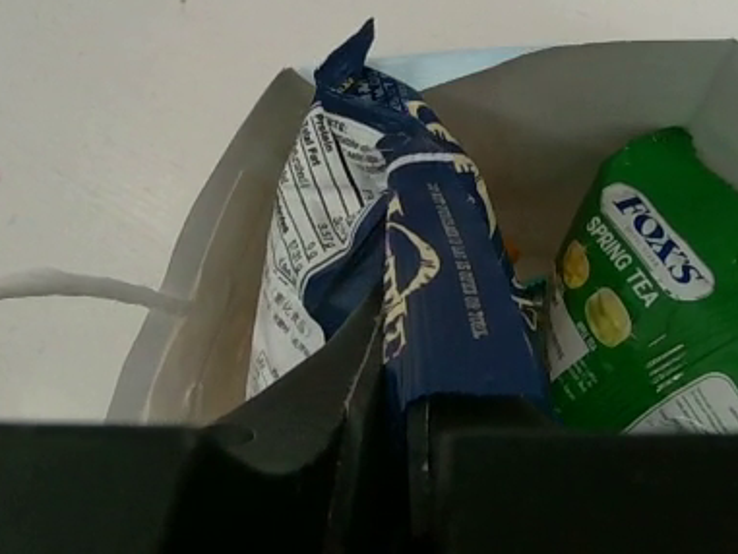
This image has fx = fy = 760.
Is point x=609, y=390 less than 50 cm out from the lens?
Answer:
Yes.
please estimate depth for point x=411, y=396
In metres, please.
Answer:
0.092
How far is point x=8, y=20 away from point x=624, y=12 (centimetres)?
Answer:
42.1
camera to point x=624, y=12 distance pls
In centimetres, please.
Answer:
44.6
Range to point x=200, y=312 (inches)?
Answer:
8.1
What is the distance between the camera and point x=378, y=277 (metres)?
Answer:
0.147
